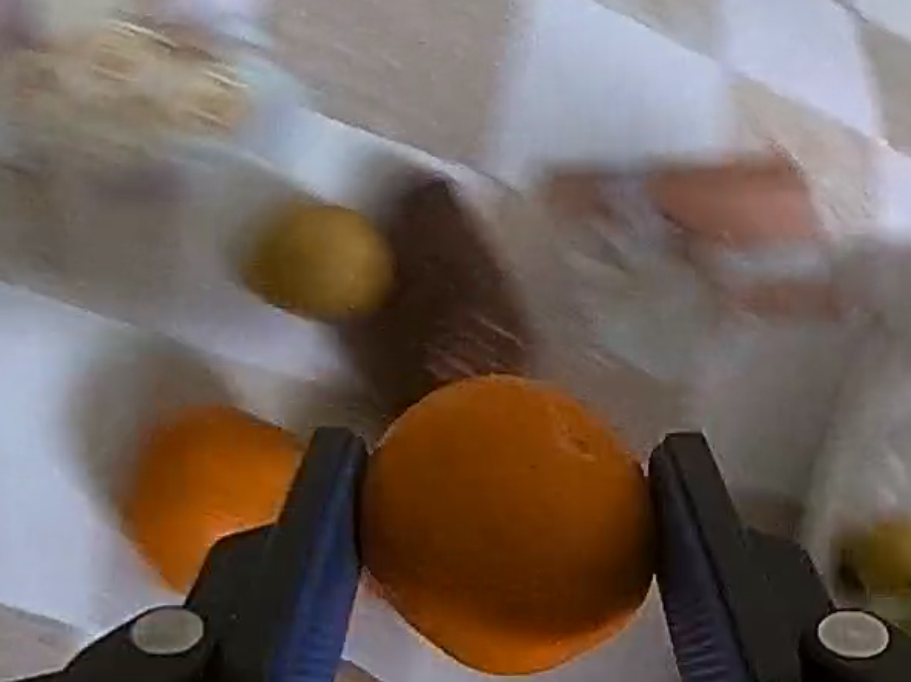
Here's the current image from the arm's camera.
If a radar at the camera scanned the scene, which of the yellow fruit seen at (323, 264) or the orange seen at (501, 501) would give the shorter echo delay?
=> The orange
If this image were mirrored left-to-right, would the yellow fruit seen at (323, 264) then be to the right or left of the orange seen at (501, 501)?
=> Right
If this picture were rotated 90 degrees clockwise, which of the yellow fruit seen at (323, 264) or the orange seen at (501, 501) would be further left?
=> The orange
Would the lens need a longer focus distance for the yellow fruit seen at (323, 264) than for the orange seen at (501, 501)?
=> Yes
If the orange seen at (501, 501) and the yellow fruit seen at (323, 264) were swept leftward together in the camera's view, which of the yellow fruit seen at (323, 264) or the orange seen at (501, 501) would be at the back, liable to be bumped from behind?
=> The orange
